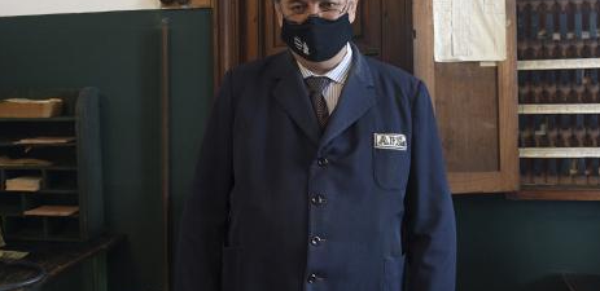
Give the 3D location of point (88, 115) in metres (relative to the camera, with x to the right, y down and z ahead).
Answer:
(-0.78, -0.11, 2.03)

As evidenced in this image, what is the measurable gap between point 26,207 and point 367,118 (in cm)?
138

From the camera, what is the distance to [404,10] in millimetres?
2033

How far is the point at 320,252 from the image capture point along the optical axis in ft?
4.27

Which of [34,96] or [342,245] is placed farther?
[34,96]

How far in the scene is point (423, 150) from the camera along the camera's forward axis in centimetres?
139

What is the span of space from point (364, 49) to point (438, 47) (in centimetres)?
32

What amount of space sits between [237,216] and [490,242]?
1.09 metres

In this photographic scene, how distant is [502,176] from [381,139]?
0.67 metres

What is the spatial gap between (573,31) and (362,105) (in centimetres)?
99

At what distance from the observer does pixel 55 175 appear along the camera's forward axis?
2.12 meters

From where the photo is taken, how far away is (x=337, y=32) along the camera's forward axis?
4.41 ft

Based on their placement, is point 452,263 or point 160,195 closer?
point 452,263

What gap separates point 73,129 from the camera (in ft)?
6.87

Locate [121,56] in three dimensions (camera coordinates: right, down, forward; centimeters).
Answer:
(-70, -35, 215)

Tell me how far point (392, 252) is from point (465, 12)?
0.89m

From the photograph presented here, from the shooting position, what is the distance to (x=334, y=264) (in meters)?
1.31

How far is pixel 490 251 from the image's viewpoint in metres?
2.05

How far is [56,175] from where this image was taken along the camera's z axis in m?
2.12

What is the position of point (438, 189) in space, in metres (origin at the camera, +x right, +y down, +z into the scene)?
(0.34, 0.11, 1.39)

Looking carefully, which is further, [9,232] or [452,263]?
[9,232]
